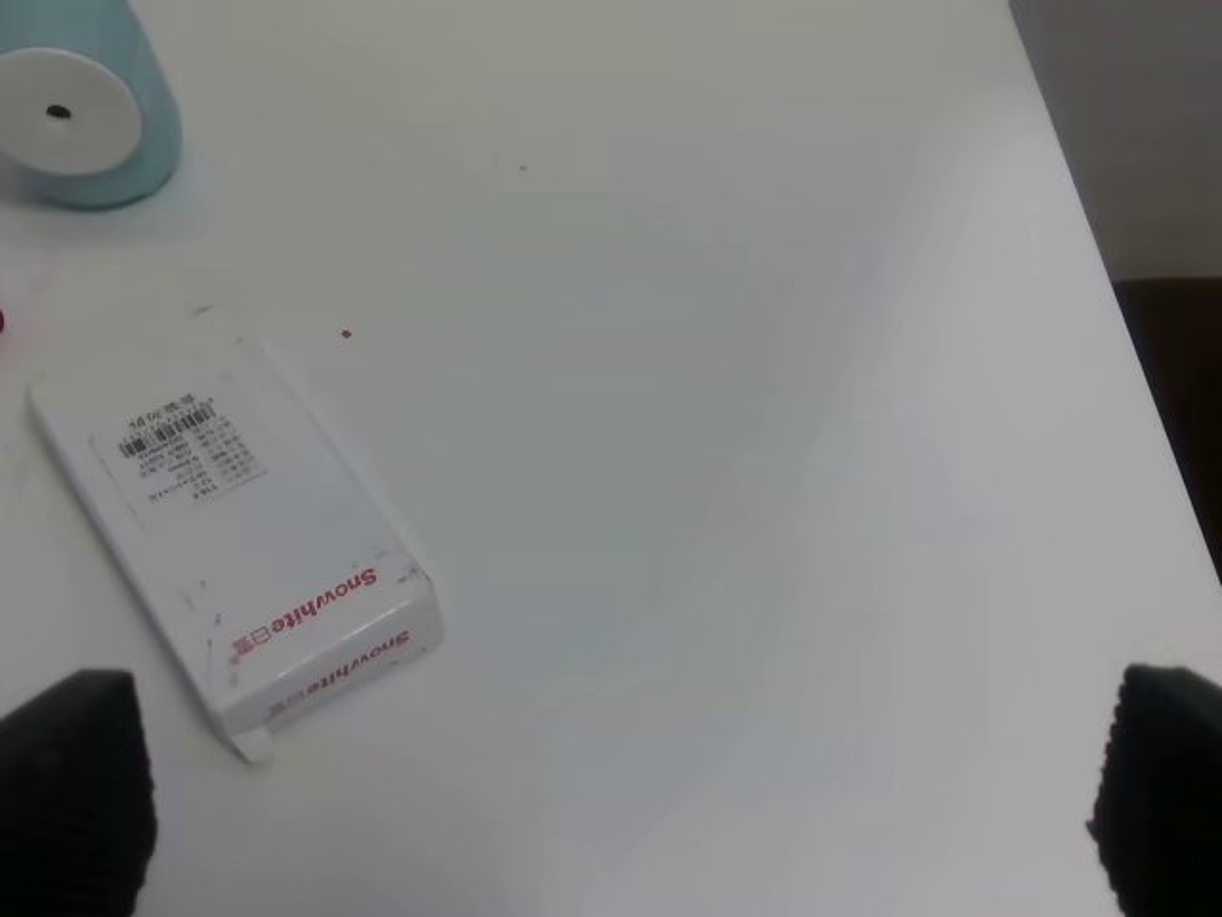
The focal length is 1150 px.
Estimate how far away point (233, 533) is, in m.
0.34
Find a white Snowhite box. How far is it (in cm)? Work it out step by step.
Location: (231, 526)
Endpoints: (133, 581), (343, 457)
Span in the image = sqrt((343 - 133)**2 + (581 - 457)**2) = 244 px
True span ~ 7.0 cm
Distance from the camera = focal length * true span / span in the image = 1150 * 7.0 / 244 = 33.0 cm
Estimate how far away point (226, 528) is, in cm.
34.4
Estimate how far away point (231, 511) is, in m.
0.35
